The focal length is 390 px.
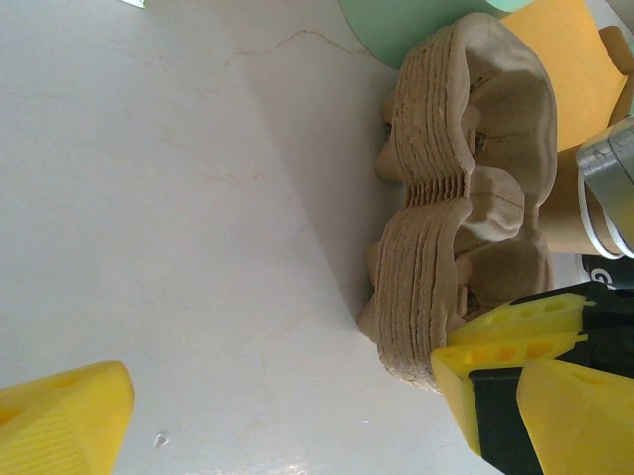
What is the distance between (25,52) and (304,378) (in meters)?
0.21

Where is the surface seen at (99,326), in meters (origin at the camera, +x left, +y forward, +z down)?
(0.097, 0.173, 0.040)

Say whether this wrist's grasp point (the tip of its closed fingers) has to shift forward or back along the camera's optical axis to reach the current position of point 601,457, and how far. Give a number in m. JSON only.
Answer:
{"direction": "back", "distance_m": 0.025}

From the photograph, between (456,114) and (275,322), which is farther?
(275,322)

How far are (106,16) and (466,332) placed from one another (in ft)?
0.73

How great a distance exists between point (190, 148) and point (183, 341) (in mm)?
98

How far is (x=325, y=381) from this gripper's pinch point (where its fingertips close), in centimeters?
15.2

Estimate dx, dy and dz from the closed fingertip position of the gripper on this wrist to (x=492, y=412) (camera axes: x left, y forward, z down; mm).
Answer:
(-58, 38, 25)

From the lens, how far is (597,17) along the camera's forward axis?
0.52 metres

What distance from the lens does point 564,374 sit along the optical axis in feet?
0.26

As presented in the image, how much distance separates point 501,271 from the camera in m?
0.24

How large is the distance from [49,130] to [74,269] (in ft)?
0.20

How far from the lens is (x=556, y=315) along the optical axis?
0.15 meters

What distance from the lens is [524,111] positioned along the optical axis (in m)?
0.25

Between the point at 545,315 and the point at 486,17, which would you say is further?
the point at 486,17

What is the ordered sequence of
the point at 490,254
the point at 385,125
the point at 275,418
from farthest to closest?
the point at 385,125
the point at 490,254
the point at 275,418

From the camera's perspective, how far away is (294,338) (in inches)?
8.91

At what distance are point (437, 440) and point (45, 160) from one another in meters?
0.30

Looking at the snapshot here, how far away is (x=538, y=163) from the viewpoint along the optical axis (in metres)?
0.24

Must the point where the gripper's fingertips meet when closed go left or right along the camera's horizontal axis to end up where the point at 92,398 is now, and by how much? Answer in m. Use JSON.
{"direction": "left", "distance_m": 0.048}

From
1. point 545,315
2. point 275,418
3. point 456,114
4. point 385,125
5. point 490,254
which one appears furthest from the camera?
point 385,125

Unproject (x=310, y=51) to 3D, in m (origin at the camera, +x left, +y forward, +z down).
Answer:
(0.005, 0.248, -0.119)

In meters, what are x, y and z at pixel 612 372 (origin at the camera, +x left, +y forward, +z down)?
(-0.083, 0.108, 0.038)

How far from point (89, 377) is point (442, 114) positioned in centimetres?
18.6

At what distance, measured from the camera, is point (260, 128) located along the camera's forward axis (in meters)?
0.22

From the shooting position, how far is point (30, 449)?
64 millimetres
